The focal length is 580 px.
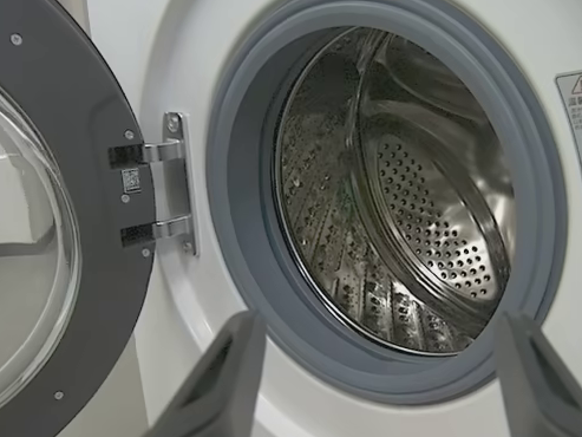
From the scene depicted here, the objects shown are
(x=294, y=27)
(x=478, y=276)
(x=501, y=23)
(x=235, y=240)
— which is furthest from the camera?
(x=478, y=276)

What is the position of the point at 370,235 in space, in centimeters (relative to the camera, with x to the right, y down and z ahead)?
(11.6, 2.7, 84.2)

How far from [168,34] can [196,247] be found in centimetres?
20.2

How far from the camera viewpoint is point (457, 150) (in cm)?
78.4

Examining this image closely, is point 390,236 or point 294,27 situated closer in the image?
point 294,27

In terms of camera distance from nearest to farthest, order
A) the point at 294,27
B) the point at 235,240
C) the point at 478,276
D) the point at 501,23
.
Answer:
the point at 501,23, the point at 294,27, the point at 235,240, the point at 478,276

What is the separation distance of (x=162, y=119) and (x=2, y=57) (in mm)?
150

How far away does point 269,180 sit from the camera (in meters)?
0.61

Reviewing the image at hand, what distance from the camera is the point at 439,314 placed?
30.64 inches

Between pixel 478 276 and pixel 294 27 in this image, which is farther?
pixel 478 276

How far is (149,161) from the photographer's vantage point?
57.5cm

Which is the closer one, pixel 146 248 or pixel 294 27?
pixel 294 27

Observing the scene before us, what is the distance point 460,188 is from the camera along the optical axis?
31.07 inches

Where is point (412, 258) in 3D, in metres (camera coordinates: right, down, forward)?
(0.176, 0.059, 0.824)

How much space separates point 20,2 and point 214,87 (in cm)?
15.8

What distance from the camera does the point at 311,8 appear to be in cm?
45.2

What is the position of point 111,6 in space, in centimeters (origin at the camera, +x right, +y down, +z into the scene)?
(-16.3, -19.3, 58.1)

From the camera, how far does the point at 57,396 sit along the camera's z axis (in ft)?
1.81

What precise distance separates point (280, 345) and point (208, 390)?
47.2 cm

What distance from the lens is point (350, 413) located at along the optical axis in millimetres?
523

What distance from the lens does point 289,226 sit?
652mm

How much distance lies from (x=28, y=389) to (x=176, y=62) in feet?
1.06

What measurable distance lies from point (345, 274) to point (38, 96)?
17.49 inches
